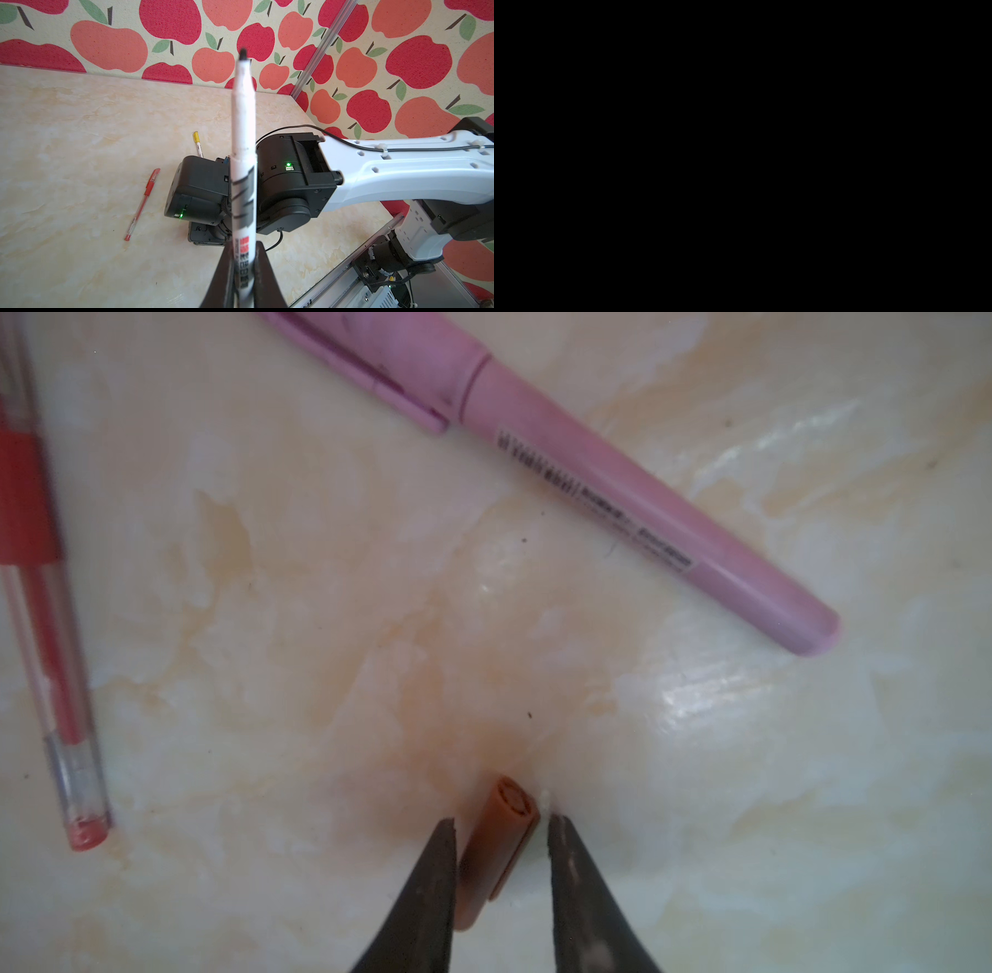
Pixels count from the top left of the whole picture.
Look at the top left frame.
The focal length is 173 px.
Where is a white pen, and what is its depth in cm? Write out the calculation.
Location: (243, 160)
Endpoints: (230, 178), (256, 178)
Span in pixels = 256 - 230 = 26 px
Real span ≈ 1.0 cm
Distance from the camera = focal length · real span / span in pixels = 173 · 1.0 / 26 = 6.7 cm
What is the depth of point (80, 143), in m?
0.387
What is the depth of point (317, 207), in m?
0.158
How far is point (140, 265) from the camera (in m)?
0.296
